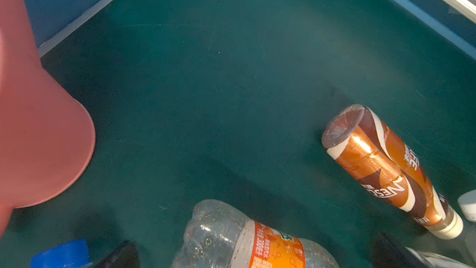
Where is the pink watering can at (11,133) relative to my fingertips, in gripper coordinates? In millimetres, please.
left 120; up 27; forward 41

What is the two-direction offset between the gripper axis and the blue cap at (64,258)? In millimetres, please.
left 119; down 57

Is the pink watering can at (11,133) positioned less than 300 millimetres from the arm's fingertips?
yes

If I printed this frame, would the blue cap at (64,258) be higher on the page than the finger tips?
no

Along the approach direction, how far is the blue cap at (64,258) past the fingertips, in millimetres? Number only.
34

